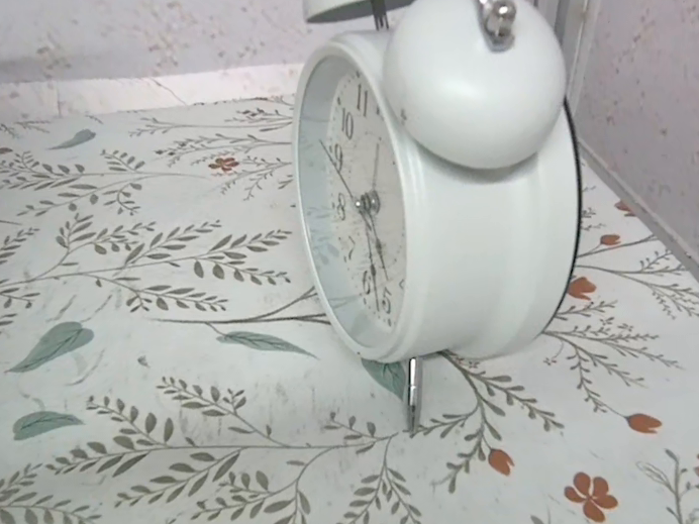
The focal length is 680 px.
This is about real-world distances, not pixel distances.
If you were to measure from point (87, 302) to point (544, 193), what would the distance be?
200mm

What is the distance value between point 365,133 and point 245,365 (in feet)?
0.317

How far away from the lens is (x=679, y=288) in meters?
0.297

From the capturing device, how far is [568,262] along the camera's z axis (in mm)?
203

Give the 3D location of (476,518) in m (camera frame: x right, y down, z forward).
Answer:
(0.041, 0.077, 0.210)

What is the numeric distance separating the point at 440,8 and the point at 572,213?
67 millimetres

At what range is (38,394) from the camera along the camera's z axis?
25.6 cm

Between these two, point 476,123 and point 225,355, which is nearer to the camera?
point 476,123

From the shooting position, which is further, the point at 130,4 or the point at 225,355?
the point at 130,4

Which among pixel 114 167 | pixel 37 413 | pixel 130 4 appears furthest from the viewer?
pixel 130 4

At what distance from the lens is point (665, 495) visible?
8.46 inches

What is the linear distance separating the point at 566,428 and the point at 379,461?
0.226 feet

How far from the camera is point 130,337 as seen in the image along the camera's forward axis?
0.280 metres

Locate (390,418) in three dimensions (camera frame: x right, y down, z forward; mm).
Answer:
(16, 54, 244)

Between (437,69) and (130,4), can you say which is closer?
(437,69)

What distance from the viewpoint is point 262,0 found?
47.1 cm

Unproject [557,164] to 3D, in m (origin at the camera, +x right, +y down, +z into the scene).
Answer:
(0.059, -0.025, 0.191)

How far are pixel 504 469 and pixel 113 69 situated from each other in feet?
1.224

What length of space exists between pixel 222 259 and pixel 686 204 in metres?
0.277

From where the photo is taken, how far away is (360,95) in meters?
0.232

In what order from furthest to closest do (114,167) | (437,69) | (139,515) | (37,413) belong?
(114,167)
(37,413)
(139,515)
(437,69)

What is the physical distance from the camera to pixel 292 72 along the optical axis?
0.497m

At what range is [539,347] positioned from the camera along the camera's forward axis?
0.270 metres
